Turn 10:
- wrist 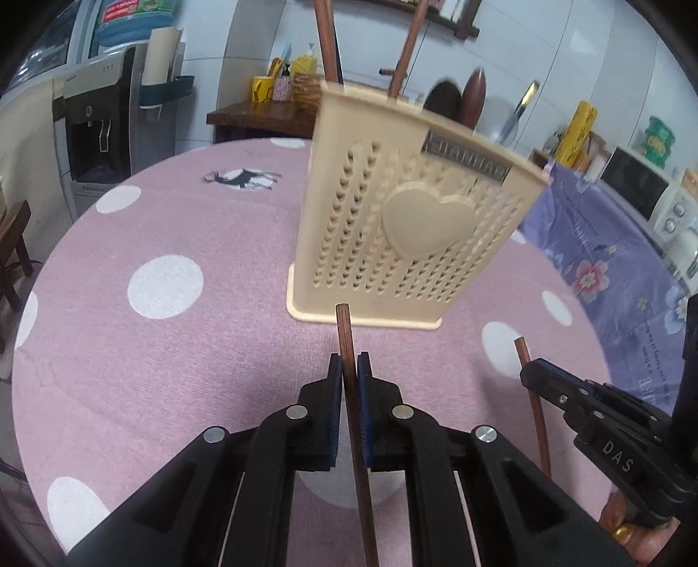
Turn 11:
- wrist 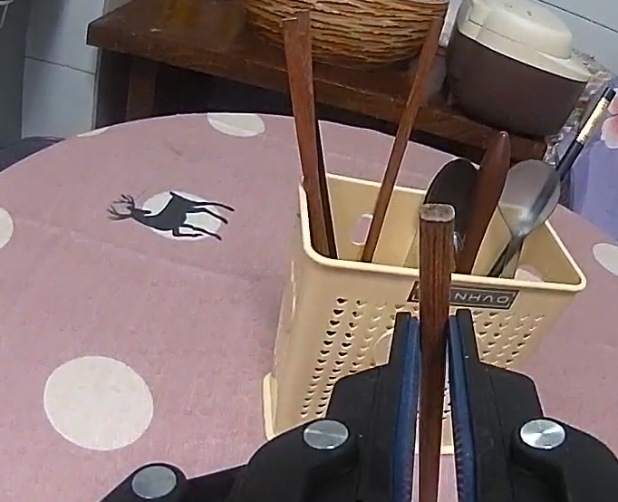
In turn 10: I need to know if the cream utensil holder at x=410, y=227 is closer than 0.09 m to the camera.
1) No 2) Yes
1) No
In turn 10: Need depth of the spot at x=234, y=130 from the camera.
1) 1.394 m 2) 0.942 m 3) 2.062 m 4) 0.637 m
4) 0.637 m
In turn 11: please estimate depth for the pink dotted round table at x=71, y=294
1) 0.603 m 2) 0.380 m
2) 0.380 m
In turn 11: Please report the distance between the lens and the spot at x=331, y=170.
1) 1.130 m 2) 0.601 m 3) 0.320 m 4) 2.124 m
2) 0.601 m
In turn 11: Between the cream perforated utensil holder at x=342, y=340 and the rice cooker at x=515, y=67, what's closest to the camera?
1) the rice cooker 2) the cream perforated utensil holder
2) the cream perforated utensil holder
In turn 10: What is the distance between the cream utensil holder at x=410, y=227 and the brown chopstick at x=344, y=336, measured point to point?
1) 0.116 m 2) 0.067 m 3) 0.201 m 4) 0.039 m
2) 0.067 m
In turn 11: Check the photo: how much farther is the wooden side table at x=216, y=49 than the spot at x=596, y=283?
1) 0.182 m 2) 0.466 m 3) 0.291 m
3) 0.291 m
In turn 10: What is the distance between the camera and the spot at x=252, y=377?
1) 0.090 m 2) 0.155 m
2) 0.155 m
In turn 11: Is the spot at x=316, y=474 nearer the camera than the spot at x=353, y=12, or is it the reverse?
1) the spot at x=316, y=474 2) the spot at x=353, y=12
1) the spot at x=316, y=474
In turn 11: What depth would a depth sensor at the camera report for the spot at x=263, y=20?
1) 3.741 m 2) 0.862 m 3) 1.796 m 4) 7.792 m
2) 0.862 m
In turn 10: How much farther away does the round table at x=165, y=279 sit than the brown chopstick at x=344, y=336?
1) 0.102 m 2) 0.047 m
2) 0.047 m
